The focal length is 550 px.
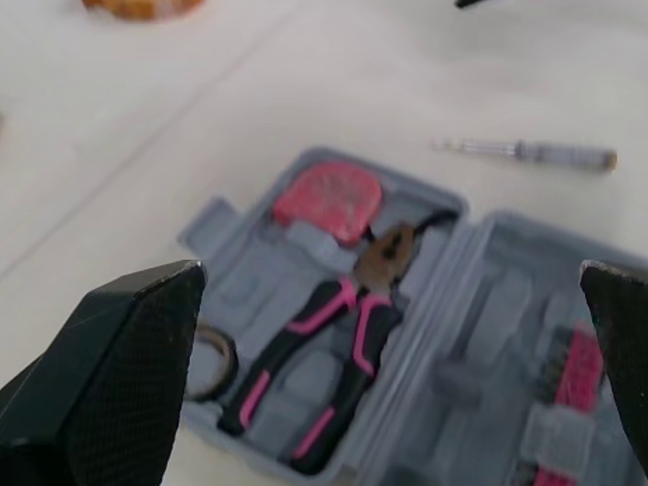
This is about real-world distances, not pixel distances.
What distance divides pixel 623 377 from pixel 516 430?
191mm

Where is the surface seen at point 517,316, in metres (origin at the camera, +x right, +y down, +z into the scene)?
(0.105, 0.039, 0.294)

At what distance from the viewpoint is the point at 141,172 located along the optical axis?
39.2 cm

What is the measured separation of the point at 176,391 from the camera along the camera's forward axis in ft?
0.28

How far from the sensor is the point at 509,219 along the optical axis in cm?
33.3

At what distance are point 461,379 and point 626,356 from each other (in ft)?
0.64

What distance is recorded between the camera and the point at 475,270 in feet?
1.02

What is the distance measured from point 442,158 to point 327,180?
94mm

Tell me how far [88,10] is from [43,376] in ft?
1.87

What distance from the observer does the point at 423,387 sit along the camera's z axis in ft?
0.89

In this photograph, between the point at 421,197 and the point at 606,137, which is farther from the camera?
the point at 606,137

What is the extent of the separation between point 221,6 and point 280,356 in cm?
40.1

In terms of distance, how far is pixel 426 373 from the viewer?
0.27 metres

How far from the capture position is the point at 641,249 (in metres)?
0.34

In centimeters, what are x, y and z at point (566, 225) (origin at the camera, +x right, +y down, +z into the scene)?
(15.8, -1.2, 35.2)

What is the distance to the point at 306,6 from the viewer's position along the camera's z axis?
0.54 metres

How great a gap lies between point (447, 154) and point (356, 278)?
141 mm

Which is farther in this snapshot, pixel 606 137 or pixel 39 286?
pixel 606 137

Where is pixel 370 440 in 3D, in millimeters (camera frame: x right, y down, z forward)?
(21, 89, 251)

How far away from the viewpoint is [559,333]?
0.29 metres

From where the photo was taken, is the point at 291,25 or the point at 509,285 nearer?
the point at 509,285

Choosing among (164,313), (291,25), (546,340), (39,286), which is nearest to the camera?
(164,313)

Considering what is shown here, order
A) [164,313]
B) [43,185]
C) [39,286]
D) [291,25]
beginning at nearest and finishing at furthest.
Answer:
[164,313]
[39,286]
[43,185]
[291,25]
